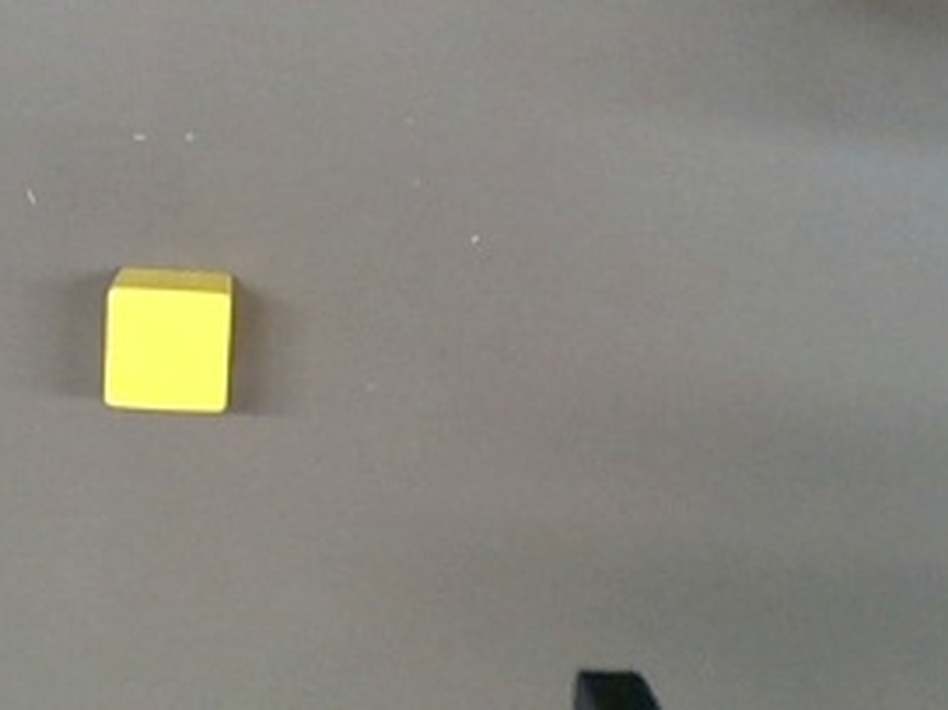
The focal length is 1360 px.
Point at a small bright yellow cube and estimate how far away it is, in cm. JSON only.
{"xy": [166, 313], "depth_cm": 54.4}
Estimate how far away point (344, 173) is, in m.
0.59
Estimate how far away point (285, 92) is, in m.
0.58
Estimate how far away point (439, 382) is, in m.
0.60
